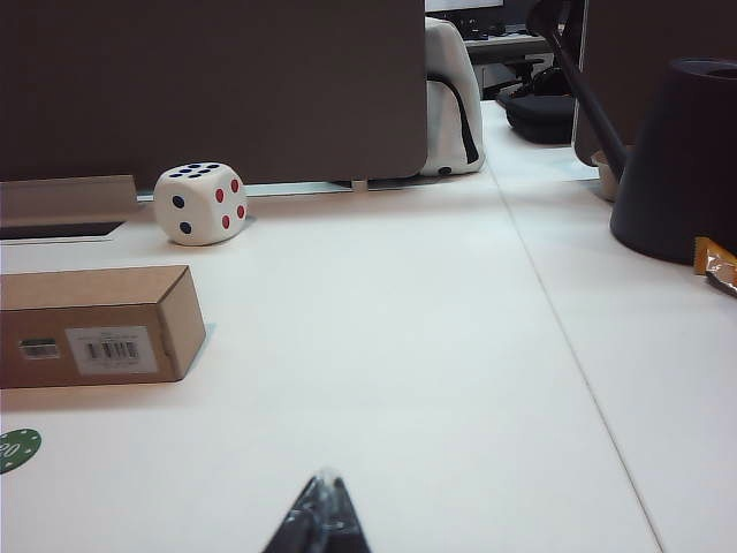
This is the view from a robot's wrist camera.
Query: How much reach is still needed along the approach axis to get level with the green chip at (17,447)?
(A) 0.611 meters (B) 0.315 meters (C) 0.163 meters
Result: C
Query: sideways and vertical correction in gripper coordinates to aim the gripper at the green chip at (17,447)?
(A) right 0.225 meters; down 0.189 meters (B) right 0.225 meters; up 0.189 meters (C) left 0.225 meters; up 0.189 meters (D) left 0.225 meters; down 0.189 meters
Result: D
